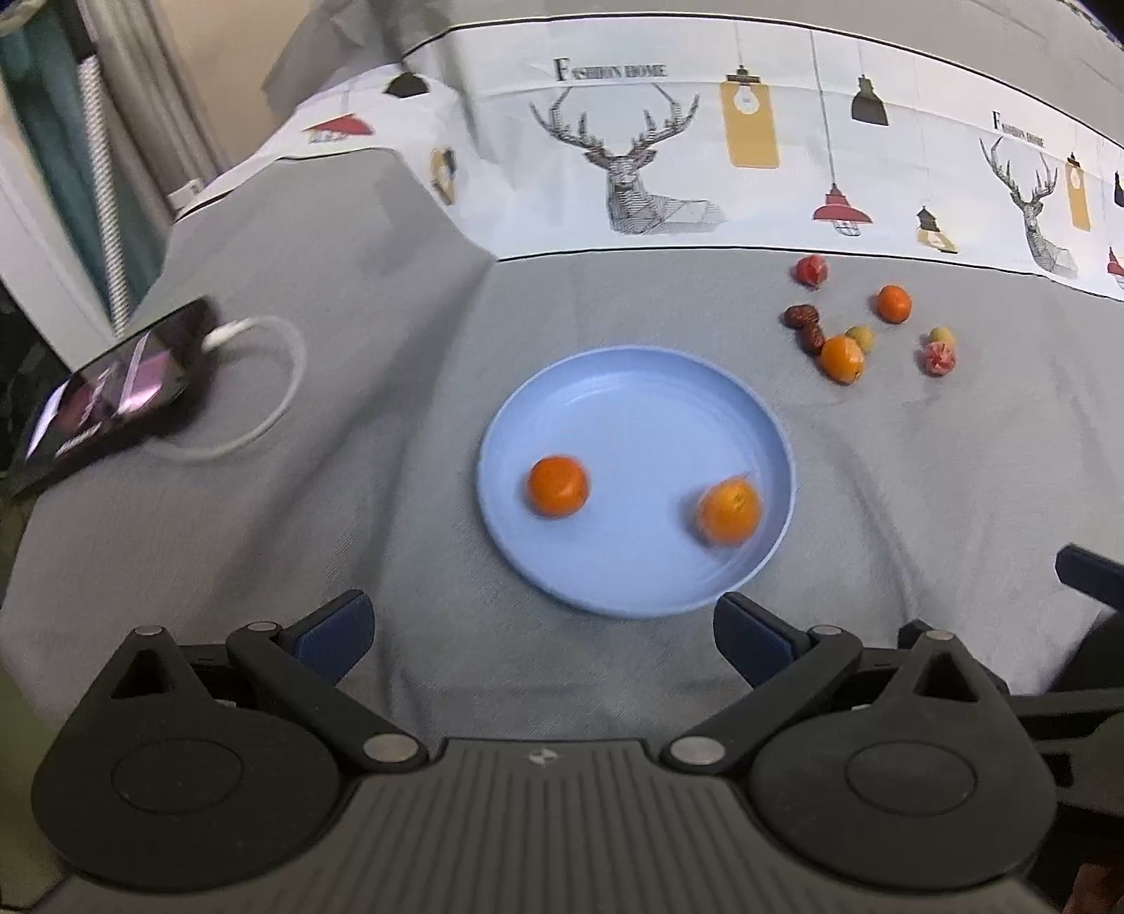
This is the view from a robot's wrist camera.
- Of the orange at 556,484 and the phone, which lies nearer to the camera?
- the phone
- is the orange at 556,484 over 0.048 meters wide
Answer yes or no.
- no
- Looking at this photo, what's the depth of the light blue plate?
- 0.357 meters
